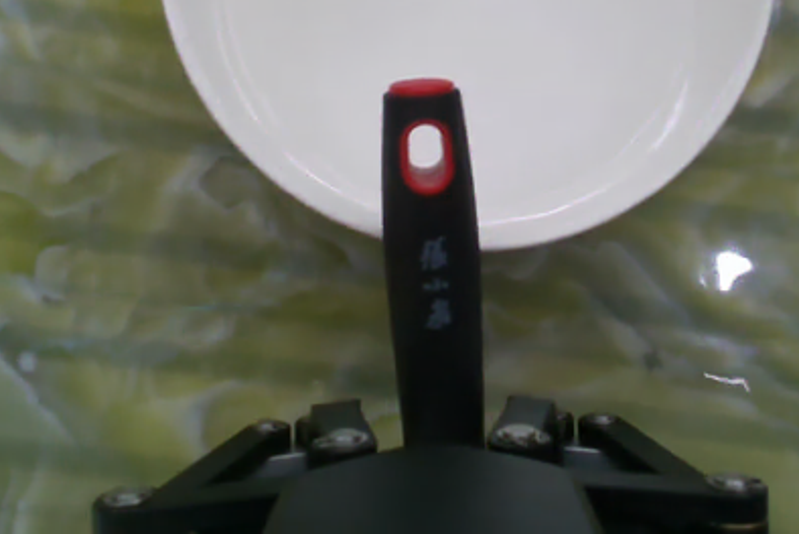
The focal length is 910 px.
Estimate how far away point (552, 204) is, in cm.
28.5
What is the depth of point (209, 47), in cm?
27.5
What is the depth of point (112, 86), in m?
0.342
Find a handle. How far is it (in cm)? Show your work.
Position in the image: (428, 195)
Edges: (386, 265), (480, 261)
Size in the image = √((480 − 386)² + (265 − 261)²) = 94 px
Physical size ≈ 2.5 cm
Depth = focal length × physical size / size in the image = 910 × 2.5 / 94 = 24.2 cm
